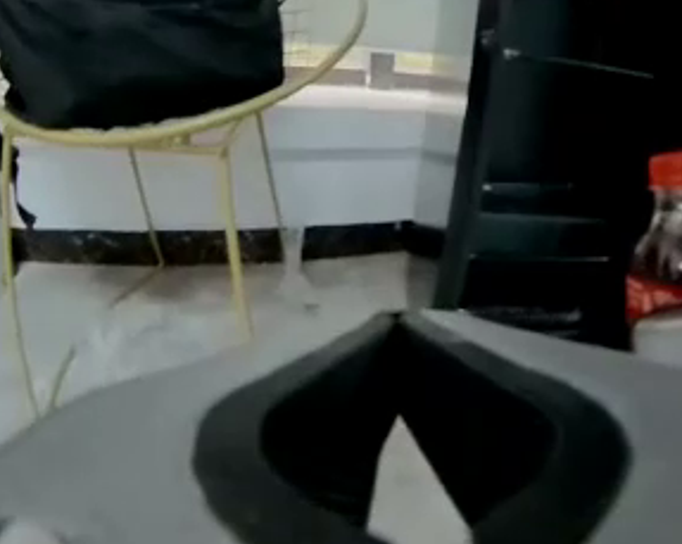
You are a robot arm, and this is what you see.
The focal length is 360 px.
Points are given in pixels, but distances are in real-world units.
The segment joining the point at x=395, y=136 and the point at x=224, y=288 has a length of 50.3 cm.
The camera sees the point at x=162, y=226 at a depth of 78.2 cm.
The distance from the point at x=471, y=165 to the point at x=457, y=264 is 13.4 cm.
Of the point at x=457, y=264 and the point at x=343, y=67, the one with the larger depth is the point at x=343, y=67.
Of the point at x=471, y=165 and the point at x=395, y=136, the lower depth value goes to the point at x=471, y=165.
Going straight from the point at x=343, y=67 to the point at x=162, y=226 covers 59.5 cm.
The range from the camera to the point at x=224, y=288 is 80.3 cm.
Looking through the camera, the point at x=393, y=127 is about 71.4 cm away.
